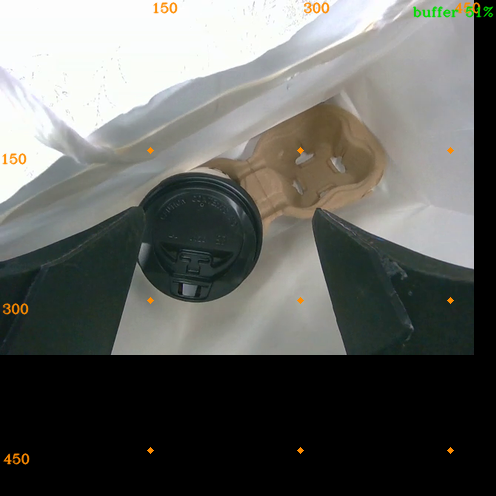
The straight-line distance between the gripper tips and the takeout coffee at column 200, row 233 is 4.4 cm.
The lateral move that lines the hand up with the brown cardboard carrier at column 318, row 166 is 9.0 cm to the right.
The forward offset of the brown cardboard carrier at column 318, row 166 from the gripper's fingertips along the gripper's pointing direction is 11.9 cm.
